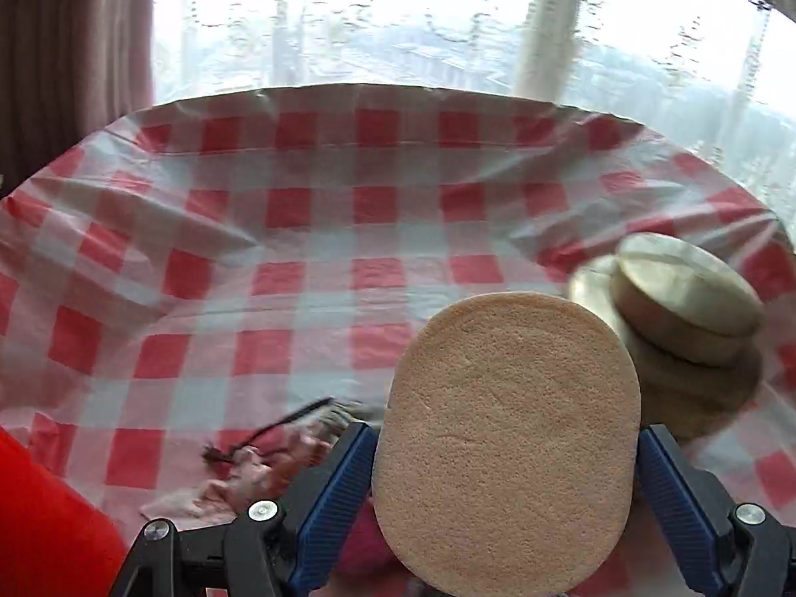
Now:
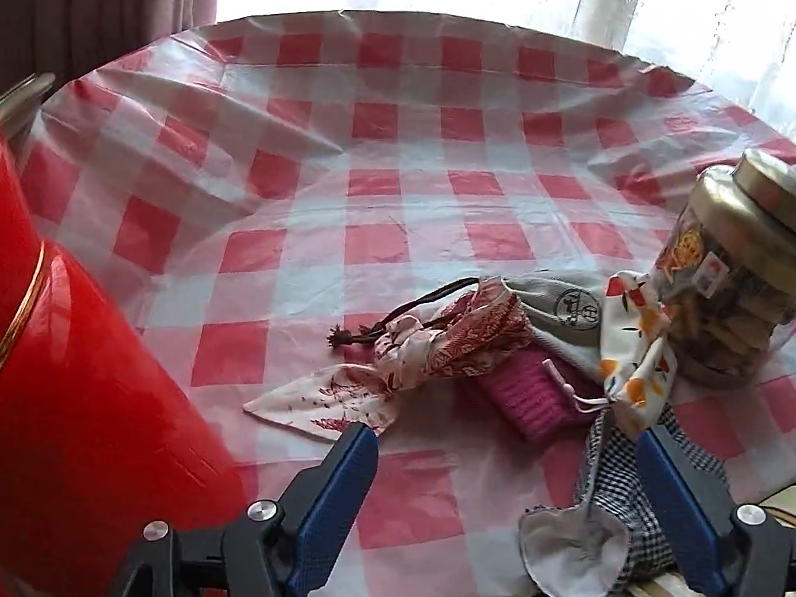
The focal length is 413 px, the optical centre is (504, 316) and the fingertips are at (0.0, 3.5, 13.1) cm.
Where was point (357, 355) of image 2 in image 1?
[225, 472]
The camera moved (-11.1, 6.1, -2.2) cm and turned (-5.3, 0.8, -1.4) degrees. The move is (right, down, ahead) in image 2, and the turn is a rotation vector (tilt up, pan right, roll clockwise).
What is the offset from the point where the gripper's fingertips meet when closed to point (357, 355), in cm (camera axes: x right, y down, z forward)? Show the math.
In image 1: (225, 472)
Lens distortion: too large to triangulate
Estimated depth ~ 26.6 cm
Right of the camera ~ -9.9 cm
Down from the camera ~ 2.6 cm
Offset = (right, down, depth) - fingertips = (-9.9, 2.6, 26.6) - (0.0, 3.5, 13.1) = (-9.9, -0.9, 13.5) cm
If I closed now, would that point be between the fingertips? no
